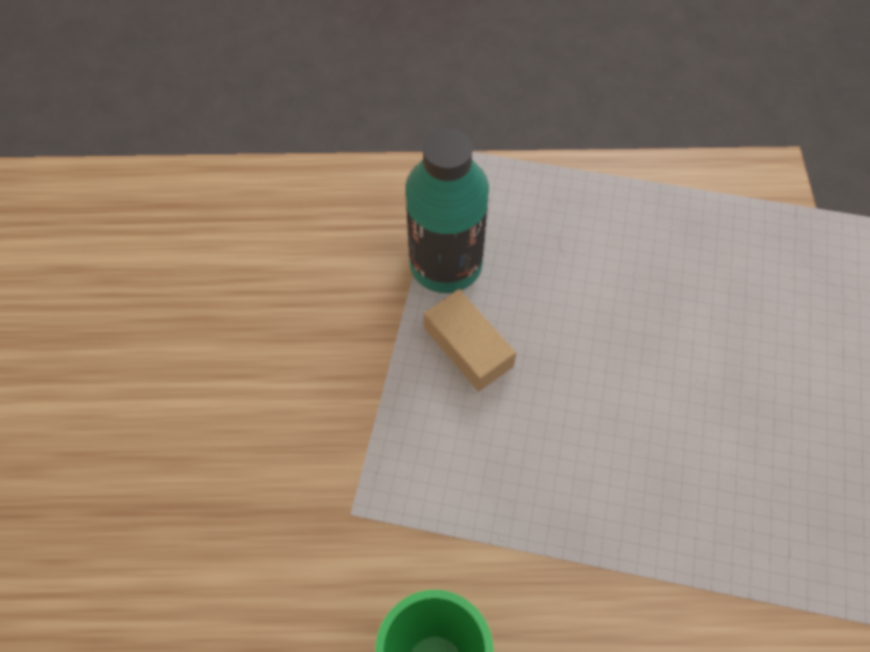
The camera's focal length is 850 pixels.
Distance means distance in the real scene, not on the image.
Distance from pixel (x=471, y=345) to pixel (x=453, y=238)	7.2 centimetres
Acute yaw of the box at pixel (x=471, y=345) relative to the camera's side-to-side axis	53°
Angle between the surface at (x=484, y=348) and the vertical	90°
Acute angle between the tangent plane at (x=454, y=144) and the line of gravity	90°
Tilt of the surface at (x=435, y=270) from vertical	0°
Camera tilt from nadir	28°
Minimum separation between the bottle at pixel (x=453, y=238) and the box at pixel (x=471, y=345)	1.1 centimetres
